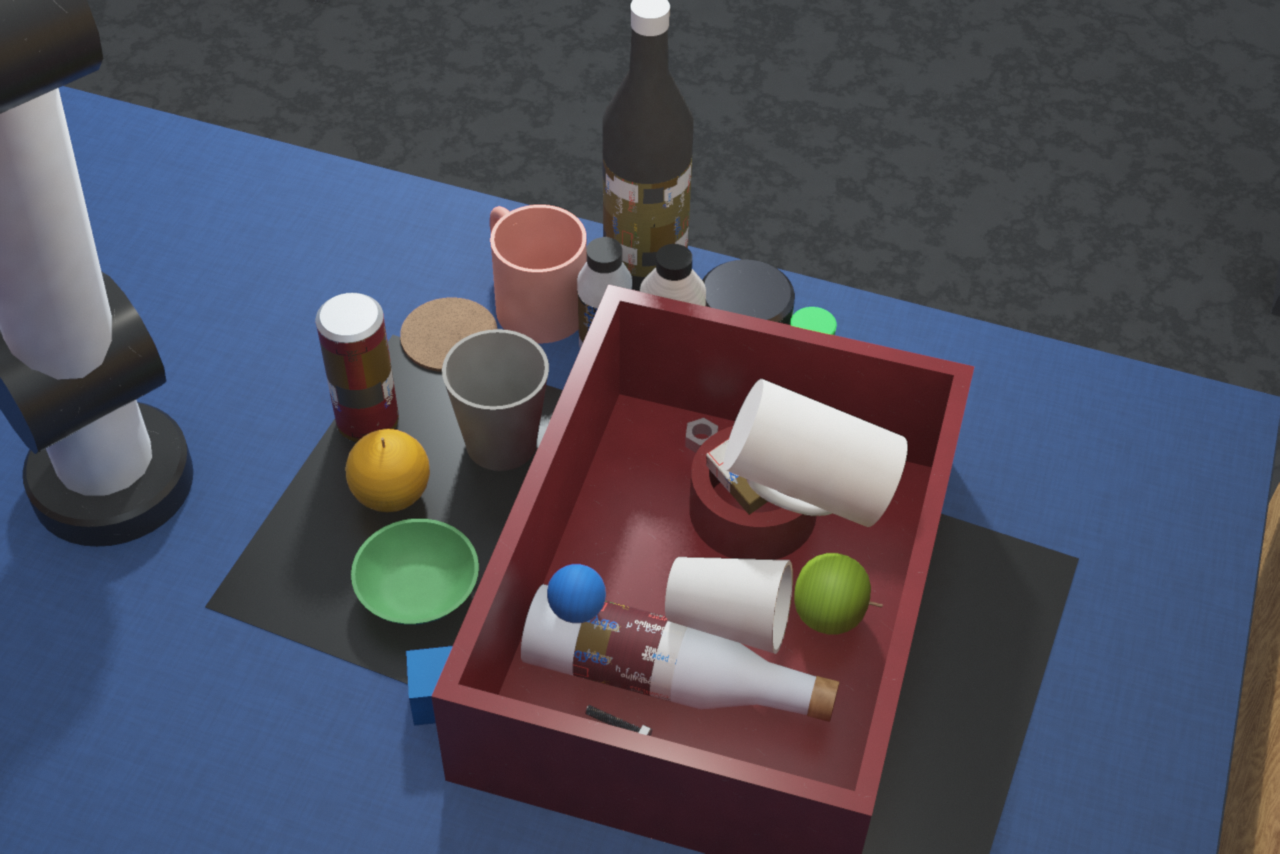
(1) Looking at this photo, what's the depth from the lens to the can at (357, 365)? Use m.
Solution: Its depth is about 1.34 metres.
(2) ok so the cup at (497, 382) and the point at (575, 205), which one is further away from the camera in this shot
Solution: The point at (575, 205) is more distant.
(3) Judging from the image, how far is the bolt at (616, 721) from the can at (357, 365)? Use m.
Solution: Estimated: 0.35 metres.
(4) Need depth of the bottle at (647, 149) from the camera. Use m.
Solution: I'd say 1.38 metres.
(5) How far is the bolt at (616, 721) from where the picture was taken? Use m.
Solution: Roughly 1.24 metres.
